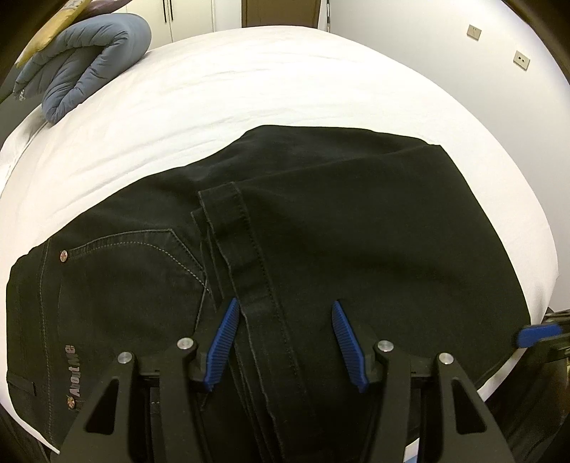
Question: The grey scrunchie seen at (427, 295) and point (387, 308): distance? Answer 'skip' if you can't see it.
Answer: skip

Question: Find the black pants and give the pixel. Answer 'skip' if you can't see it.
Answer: (320, 231)

